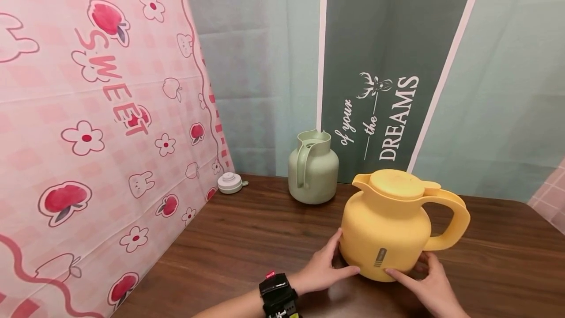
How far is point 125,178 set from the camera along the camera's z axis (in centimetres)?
42.6

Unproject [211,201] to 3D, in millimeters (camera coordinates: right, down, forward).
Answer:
(-237, 164, 721)

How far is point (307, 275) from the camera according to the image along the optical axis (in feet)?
1.21

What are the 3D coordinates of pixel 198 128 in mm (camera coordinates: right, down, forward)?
(-247, -107, 629)

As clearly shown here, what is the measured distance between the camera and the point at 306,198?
0.63 meters

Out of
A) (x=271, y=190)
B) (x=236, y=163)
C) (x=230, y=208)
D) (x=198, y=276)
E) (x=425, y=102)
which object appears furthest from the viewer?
(x=236, y=163)

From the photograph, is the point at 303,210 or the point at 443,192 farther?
the point at 303,210

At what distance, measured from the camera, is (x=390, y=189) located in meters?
0.35

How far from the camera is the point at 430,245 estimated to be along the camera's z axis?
39.8 cm

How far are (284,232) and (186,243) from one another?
0.27 metres

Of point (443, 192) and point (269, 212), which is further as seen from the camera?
point (269, 212)

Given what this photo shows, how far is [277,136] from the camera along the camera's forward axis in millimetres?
724

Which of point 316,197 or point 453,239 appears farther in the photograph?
point 316,197

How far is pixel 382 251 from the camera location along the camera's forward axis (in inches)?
14.55

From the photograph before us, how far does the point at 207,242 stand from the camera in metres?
0.56

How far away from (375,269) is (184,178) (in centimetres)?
54.0

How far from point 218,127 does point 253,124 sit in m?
0.13

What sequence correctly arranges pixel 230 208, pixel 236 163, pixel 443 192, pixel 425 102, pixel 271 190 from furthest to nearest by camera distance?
pixel 236 163, pixel 271 190, pixel 230 208, pixel 425 102, pixel 443 192

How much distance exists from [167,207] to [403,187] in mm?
560

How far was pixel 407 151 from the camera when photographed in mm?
652

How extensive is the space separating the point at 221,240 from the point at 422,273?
0.48 meters

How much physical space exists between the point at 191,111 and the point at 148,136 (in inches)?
6.18

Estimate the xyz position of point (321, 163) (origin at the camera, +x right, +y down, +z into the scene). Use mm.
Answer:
(126, 13, 587)
